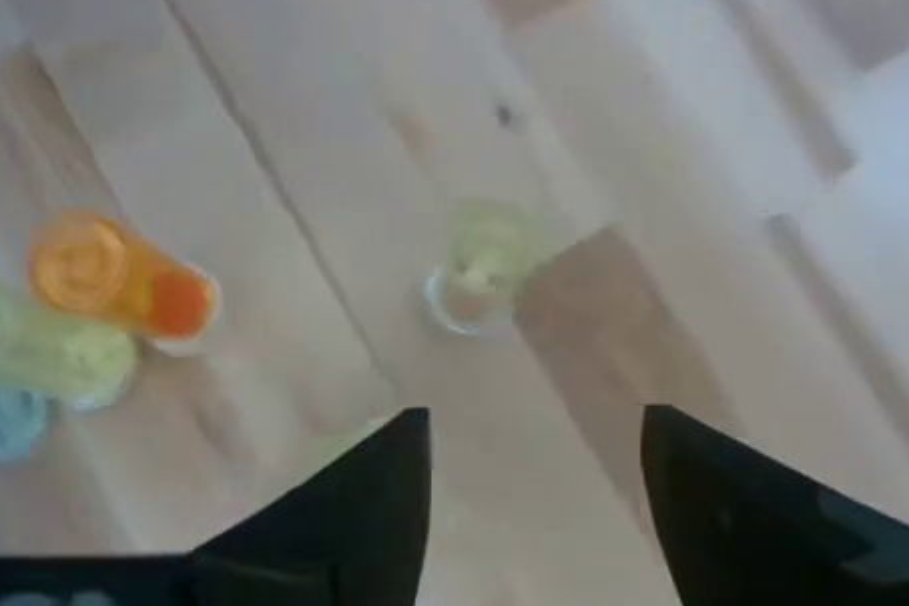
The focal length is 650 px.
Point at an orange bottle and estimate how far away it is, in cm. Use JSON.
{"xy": [107, 277], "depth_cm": 13.9}
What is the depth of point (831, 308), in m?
0.22
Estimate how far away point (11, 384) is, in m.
0.15
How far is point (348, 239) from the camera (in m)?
0.21
